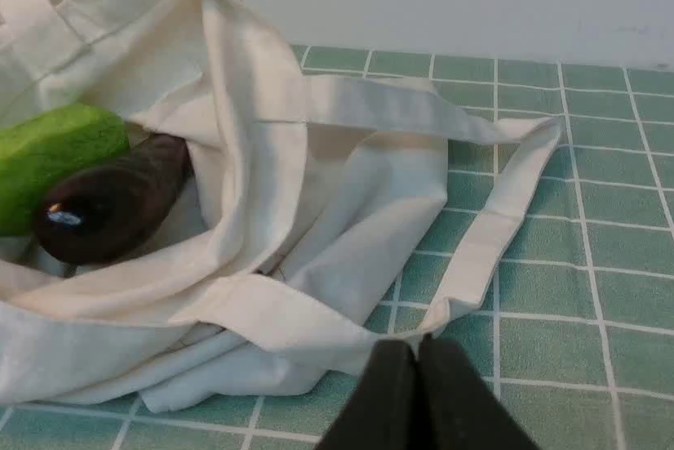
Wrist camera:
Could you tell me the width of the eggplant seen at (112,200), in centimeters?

4.0 cm

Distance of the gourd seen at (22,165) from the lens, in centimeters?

31.9 cm

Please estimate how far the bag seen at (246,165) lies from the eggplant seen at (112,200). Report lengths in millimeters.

58 mm

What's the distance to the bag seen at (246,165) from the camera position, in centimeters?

32.6 cm

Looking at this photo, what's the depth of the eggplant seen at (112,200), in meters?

0.315 m

